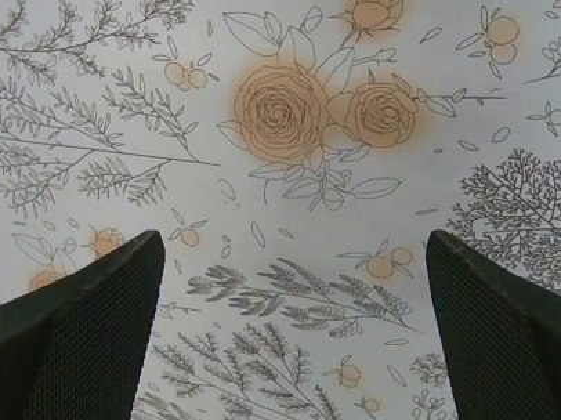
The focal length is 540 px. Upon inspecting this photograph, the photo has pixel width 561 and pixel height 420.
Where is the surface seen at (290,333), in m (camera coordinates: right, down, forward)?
(0.005, 0.059, 0.264)

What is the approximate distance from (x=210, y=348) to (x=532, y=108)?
0.190m

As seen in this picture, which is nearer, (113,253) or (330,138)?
(113,253)

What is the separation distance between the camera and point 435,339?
0.787 feet

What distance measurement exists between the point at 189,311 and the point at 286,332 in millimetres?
51

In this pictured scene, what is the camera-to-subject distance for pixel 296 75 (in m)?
0.210

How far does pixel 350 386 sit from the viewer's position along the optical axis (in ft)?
0.871

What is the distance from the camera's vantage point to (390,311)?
24.1 centimetres

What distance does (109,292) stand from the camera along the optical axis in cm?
11.0

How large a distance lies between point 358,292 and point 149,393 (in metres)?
0.143

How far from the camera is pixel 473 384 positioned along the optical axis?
0.367 ft

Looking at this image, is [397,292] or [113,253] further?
[397,292]

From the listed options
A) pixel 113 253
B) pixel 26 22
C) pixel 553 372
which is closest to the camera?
pixel 553 372

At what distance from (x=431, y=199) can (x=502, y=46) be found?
0.064 metres

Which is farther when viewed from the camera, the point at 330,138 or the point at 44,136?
the point at 44,136

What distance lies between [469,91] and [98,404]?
0.513 ft

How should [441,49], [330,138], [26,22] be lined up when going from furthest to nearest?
[26,22] → [330,138] → [441,49]

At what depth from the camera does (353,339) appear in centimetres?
25.4

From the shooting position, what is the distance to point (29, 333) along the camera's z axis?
0.266 feet

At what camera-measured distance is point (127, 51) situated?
22.9 cm

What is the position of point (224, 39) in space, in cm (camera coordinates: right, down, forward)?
(-2.2, -6.8, 21.3)

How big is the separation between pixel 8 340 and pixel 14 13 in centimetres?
20.9

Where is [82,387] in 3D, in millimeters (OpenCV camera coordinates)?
(-35, 31, 98)
